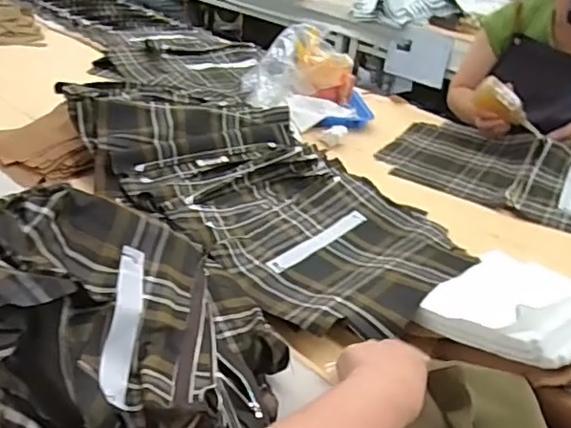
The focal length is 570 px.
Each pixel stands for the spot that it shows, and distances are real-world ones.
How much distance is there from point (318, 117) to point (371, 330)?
2.238 feet

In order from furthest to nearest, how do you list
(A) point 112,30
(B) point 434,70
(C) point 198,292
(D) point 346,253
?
(B) point 434,70, (A) point 112,30, (D) point 346,253, (C) point 198,292

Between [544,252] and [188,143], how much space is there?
61.8cm

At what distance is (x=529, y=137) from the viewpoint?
1.27 metres

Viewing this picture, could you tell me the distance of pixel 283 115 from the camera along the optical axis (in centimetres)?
116.9

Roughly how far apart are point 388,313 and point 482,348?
10.9 cm

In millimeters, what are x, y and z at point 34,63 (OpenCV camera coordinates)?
(-633, -380, 1416)

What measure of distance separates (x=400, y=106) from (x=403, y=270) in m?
0.72

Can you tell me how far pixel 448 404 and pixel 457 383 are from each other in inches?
0.88

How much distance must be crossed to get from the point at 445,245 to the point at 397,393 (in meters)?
0.48

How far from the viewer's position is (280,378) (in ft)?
1.93

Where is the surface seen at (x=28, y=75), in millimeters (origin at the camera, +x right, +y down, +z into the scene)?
(-614, -330, 1339)

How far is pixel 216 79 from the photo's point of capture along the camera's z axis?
57.43 inches

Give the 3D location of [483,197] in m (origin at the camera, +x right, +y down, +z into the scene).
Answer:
(0.358, -0.030, 1.043)

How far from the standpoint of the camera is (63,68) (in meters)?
1.41

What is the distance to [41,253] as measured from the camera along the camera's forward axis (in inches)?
19.69

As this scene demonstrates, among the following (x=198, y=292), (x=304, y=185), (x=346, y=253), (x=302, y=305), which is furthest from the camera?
(x=304, y=185)

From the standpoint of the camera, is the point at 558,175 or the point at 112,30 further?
the point at 112,30

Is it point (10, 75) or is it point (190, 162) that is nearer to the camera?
point (190, 162)

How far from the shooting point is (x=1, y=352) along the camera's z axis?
35.9 centimetres

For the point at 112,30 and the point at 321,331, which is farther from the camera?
the point at 112,30

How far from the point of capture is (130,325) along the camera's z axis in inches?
19.69

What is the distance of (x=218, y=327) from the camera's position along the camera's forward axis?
60.0cm
